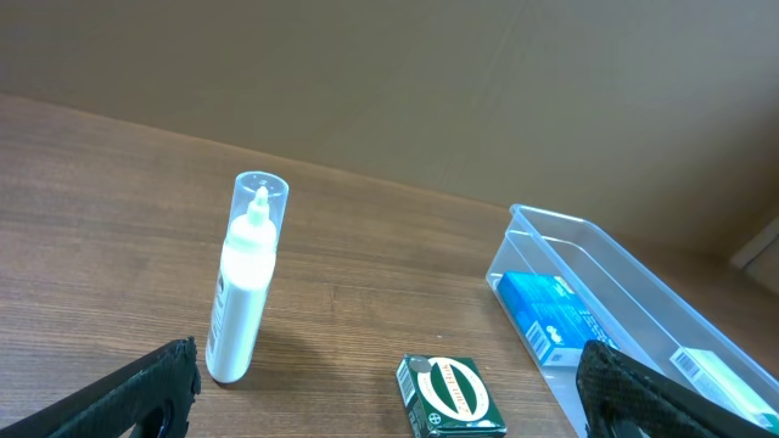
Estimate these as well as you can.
> In this wrist-camera shot, is the container near x=645, y=305 to the right or the left of the bottle?
right
> Quick one: is the container near x=645, y=305 farther from the lens than the green box near x=447, y=400, or closer?
farther
> Pick the green box near x=447, y=400 as your reference: is the container near x=645, y=305 to the left or to the right in the frame?
right
